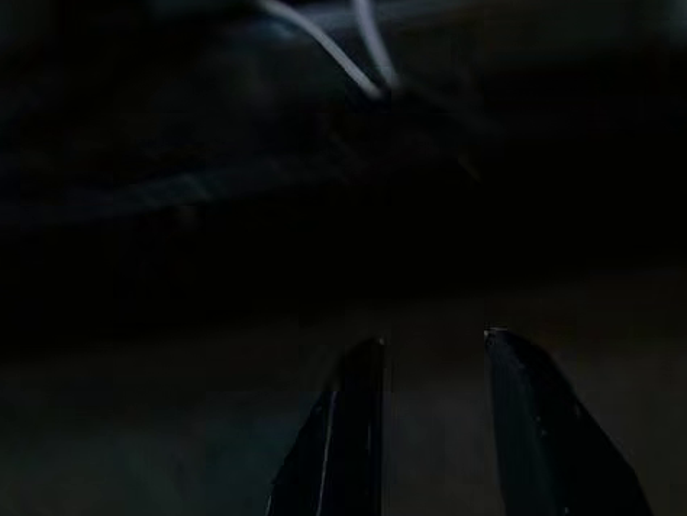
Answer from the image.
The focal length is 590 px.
Find which of the point at <497, 432> and the point at <551, 481> lies farther from the camera. Reply in plain English. The point at <497, 432> lies farther out.
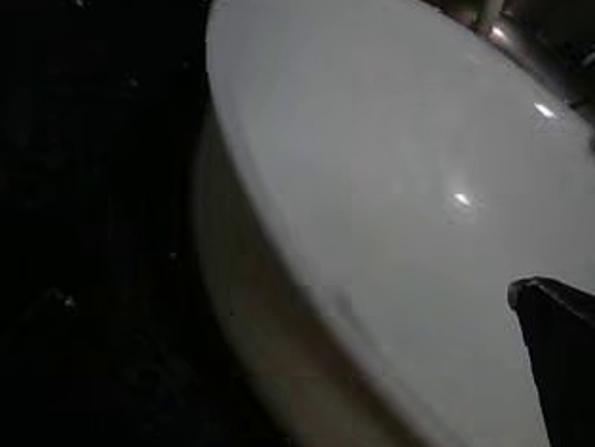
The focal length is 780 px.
Find which of the point at <135, 297> and the point at <162, 59> lies farther from the camera. Reply in plain English. The point at <162, 59> lies farther out.
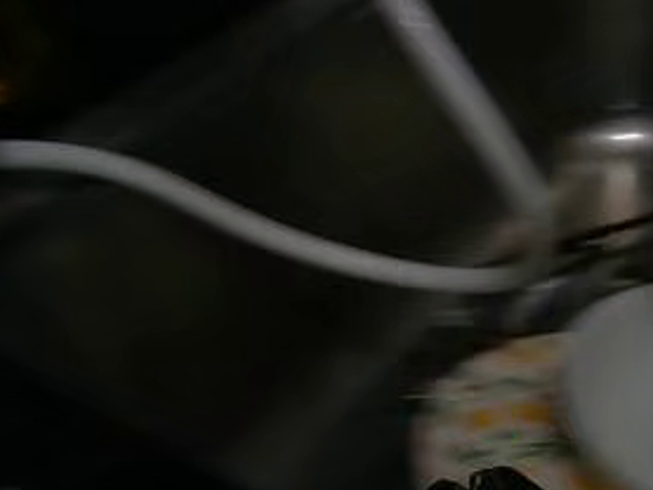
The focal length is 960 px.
Find which of the point at <130, 434> and the point at <517, 411> lies farther from the camera. Reply in plain English. The point at <517, 411> lies farther out.
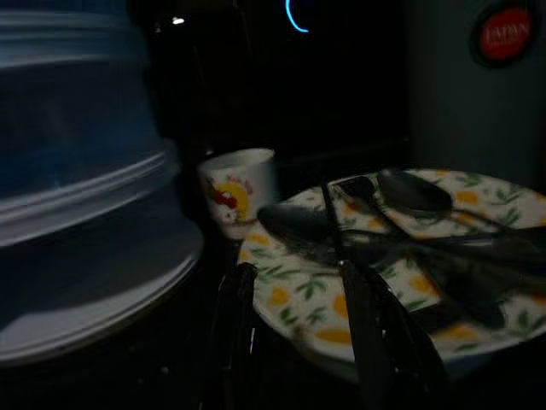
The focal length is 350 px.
Find which of the point at <292, 358> and the point at <83, 333> lies farther from the camera. Reply in plain English. The point at <83, 333> lies farther out.
